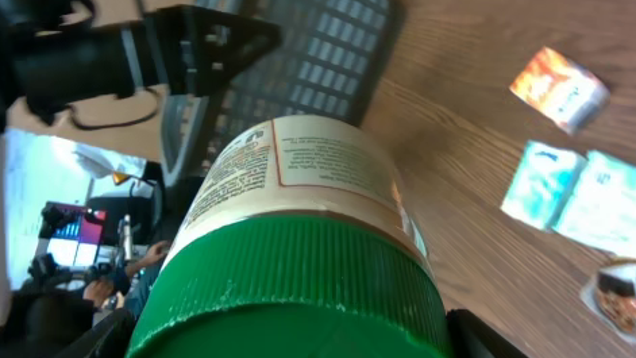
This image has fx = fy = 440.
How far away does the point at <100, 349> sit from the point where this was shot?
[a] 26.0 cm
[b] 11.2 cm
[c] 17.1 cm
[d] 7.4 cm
[d]
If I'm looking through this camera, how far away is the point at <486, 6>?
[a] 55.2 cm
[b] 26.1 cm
[a]
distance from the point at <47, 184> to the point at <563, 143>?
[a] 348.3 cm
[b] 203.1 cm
[a]
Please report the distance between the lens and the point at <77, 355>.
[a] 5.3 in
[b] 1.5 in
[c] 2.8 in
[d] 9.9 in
[c]
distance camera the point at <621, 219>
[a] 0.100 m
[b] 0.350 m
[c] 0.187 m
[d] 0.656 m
[b]
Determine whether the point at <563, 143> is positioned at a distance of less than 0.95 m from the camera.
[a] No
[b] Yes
[b]
